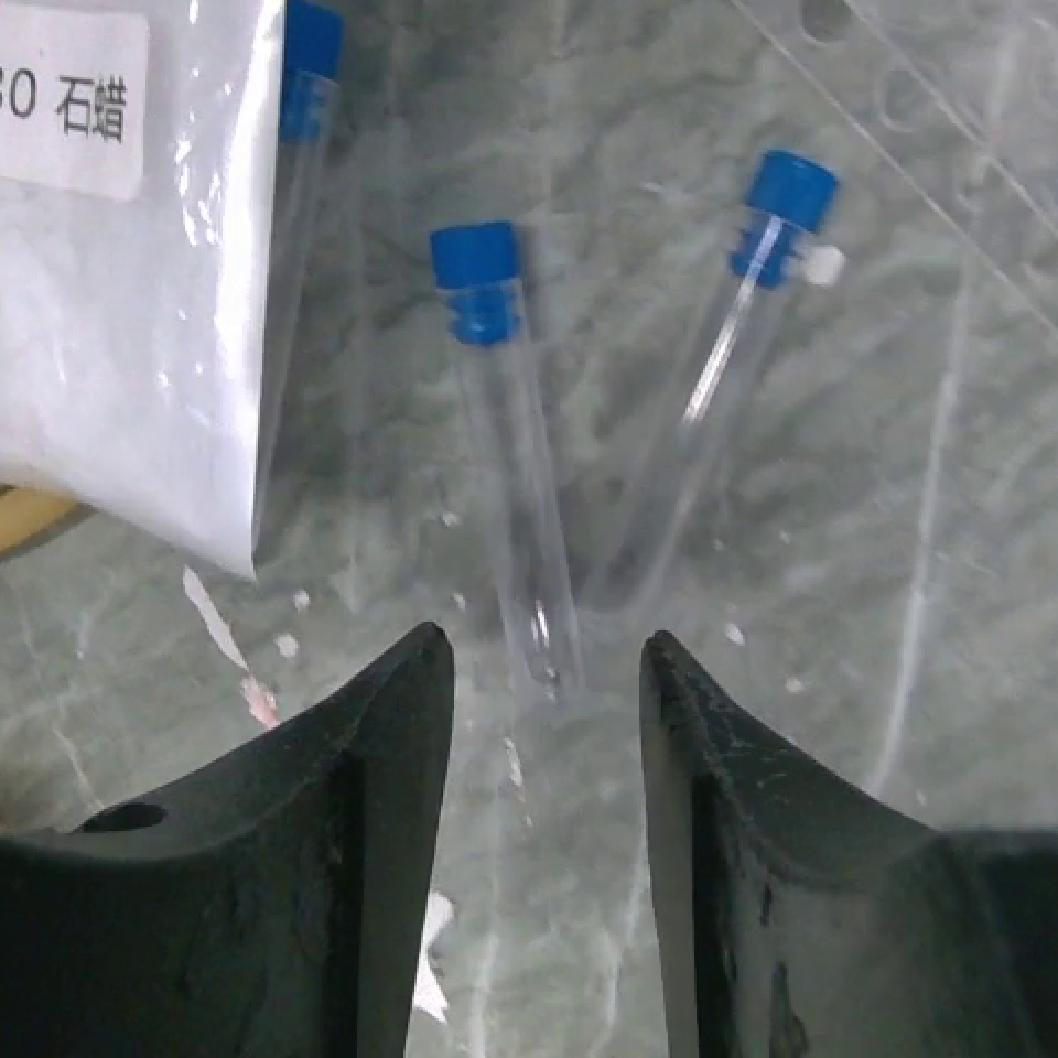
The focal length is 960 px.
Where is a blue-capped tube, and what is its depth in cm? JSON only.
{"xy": [713, 375], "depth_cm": 16.3}
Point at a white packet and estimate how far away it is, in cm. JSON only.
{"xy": [109, 98], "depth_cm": 10.8}
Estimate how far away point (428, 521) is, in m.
0.162
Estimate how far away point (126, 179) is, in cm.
10.9
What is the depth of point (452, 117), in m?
0.142
